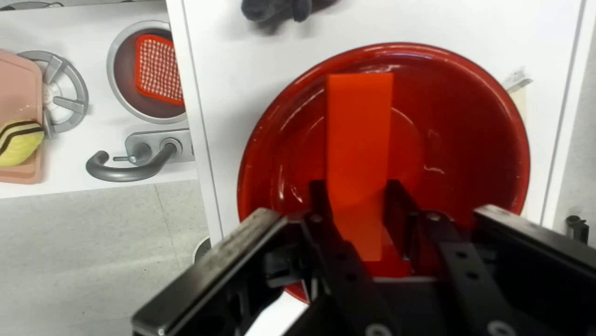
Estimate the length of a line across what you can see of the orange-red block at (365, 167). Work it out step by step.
True size ~ 2.9 cm
Edges: (327, 167), (388, 167)
Size in the image = 388 - 327 = 61 px
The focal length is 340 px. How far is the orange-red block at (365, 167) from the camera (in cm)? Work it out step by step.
Depth = focal length * true size / size in the image = 340 * 2.9 / 61 = 16.2 cm
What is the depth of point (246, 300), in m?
0.104
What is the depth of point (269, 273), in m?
0.118
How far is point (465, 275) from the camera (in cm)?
9.1
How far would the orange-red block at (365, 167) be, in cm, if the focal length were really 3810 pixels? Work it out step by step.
Depth = focal length * true size / size in the image = 3810 * 2.9 / 61 = 181.1 cm
